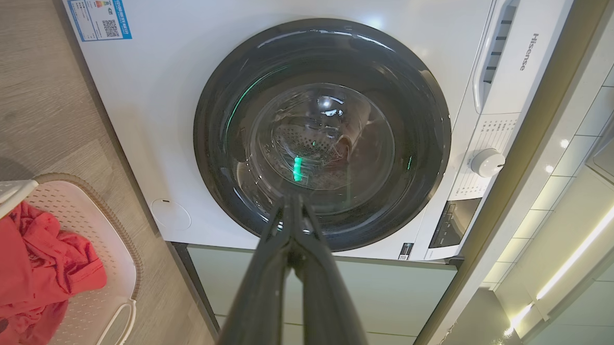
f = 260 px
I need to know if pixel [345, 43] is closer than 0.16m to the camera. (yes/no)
No

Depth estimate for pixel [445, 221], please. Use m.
0.586m

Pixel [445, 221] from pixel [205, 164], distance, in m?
0.540m

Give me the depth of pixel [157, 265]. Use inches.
29.9in

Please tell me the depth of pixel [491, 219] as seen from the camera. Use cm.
57.7cm

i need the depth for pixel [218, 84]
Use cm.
42.7cm

